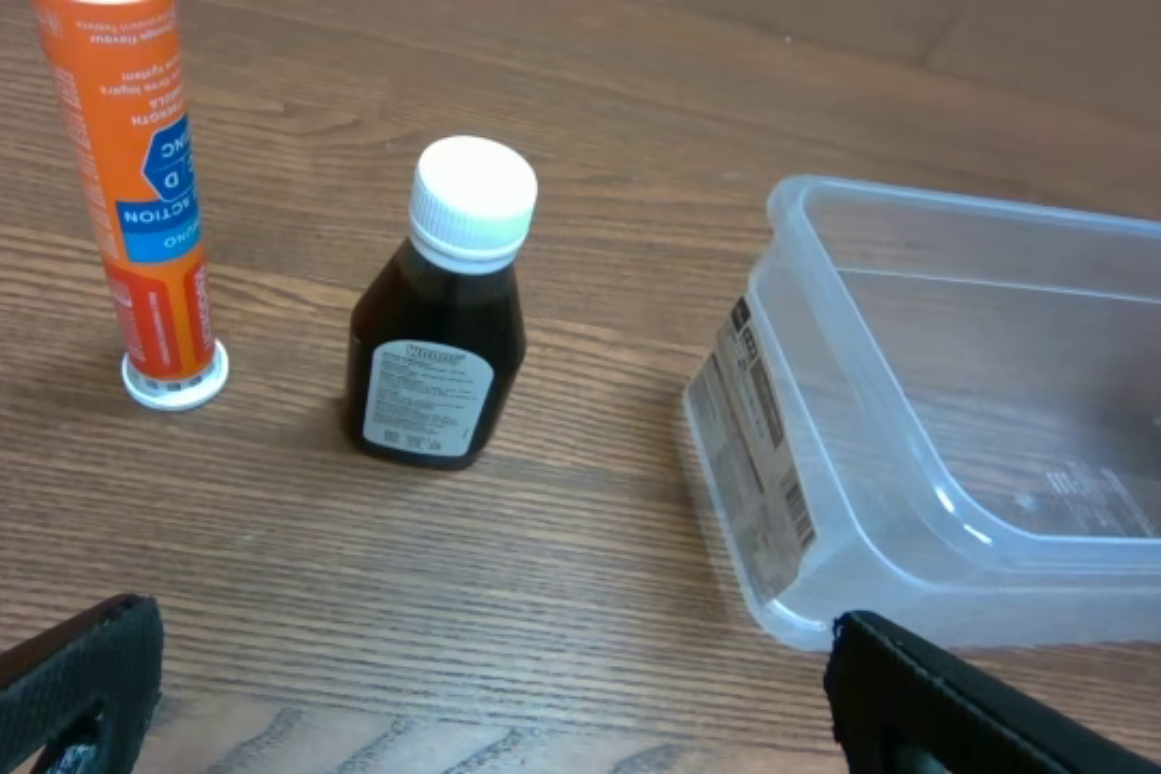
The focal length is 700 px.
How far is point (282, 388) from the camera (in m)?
0.250
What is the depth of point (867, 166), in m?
0.451
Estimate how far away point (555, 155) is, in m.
0.377
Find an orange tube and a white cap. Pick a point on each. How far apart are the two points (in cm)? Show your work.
Orange tube: pixel (136, 194), depth: about 16.9 cm
White cap: pixel (474, 198), depth: about 15.9 cm
Offset in the image plane: about 8.2 cm
Depth offset = 16.9 - 15.9 = 1.0 cm
Distance = sqrt(offset in the image plane^2 + depth offset^2) = sqrt(8.2^2 + 1.0^2) = 8.3 cm
